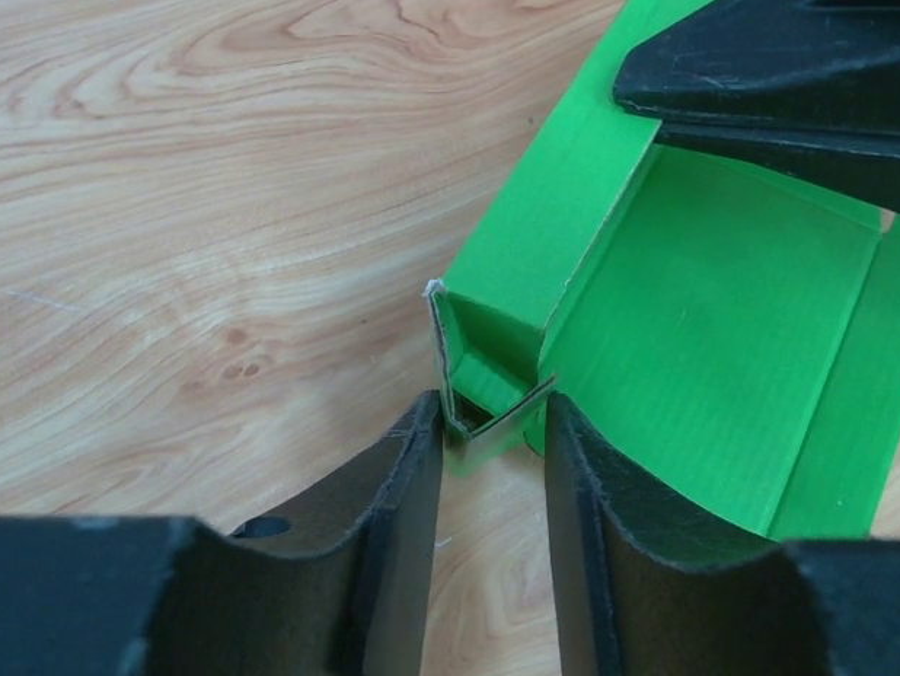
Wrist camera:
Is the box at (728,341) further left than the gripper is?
nope
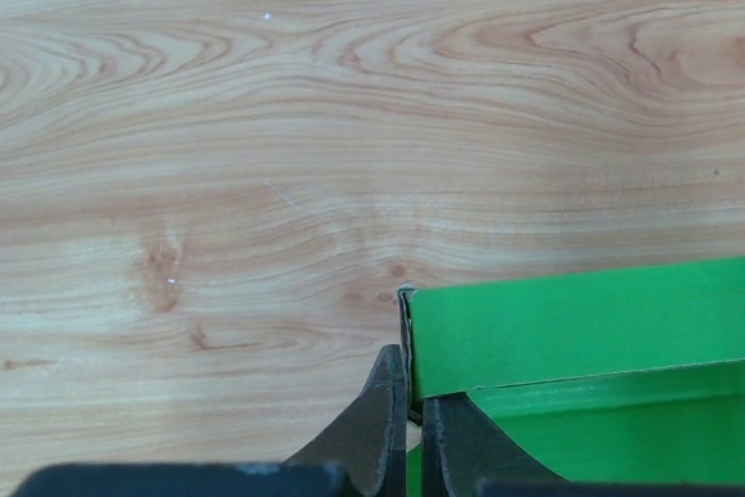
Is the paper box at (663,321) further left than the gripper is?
nope
